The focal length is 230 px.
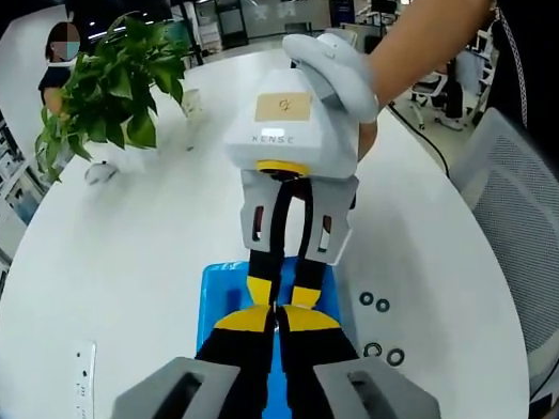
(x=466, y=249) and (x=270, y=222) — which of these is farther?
(x=466, y=249)

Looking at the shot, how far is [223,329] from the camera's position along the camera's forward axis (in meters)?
0.080

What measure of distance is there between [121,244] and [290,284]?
0.290 m

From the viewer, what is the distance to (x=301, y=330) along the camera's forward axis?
0.082 m

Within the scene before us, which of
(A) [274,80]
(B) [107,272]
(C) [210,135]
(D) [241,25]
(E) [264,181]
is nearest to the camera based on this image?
(A) [274,80]

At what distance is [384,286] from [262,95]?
0.224 metres

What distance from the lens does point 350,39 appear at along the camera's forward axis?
69.9 centimetres

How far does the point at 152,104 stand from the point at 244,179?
340mm

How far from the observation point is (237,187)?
1.170 feet

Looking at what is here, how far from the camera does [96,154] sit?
15.91 inches

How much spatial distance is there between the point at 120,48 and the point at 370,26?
524.4 cm

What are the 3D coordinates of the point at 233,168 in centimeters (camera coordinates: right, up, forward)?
(-8.2, 7.3, 39.3)

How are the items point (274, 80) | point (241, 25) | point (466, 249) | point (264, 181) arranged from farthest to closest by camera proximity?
point (241, 25), point (466, 249), point (264, 181), point (274, 80)

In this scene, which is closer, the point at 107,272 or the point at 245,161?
the point at 245,161

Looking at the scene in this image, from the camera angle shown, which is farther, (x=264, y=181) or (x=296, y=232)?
(x=296, y=232)

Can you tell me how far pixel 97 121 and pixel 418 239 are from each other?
0.526 metres

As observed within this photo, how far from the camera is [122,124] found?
0.335m

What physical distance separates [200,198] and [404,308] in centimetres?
33.0

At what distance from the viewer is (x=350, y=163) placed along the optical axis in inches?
4.53

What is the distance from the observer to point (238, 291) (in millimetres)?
238

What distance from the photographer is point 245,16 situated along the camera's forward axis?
13.432 feet

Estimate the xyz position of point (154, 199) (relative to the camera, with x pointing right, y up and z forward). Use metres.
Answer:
(-0.230, 0.018, 0.370)

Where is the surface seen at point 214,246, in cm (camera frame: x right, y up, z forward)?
(-8.6, -4.9, 28.8)
